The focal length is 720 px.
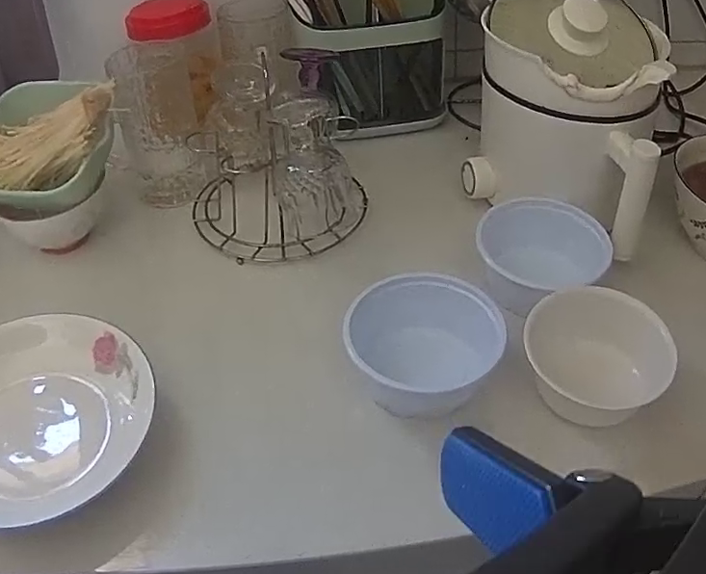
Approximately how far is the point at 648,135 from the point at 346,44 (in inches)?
12.44

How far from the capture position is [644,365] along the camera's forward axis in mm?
514

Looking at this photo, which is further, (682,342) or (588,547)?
(682,342)

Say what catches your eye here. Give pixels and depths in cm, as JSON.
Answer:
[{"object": "white bowl", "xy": [600, 352], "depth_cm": 54.2}]

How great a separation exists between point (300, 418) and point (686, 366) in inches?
12.39

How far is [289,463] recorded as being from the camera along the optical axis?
48.0 centimetres

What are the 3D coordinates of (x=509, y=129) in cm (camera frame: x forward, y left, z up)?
(61.4, -14.3, 13.7)

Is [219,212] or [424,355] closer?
[424,355]

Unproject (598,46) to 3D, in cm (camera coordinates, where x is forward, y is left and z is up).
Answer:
(57.8, -22.4, 20.6)

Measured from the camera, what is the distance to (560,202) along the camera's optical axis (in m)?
0.618

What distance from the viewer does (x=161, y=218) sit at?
27.21 inches

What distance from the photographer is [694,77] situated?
0.902 meters

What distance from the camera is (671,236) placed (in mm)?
654

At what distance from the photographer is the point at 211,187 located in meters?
0.720

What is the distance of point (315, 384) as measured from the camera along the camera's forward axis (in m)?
0.533

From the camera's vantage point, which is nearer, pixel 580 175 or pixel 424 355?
pixel 424 355

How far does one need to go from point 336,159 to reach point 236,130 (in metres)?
0.123

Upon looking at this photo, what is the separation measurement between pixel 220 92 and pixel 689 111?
1.966 ft
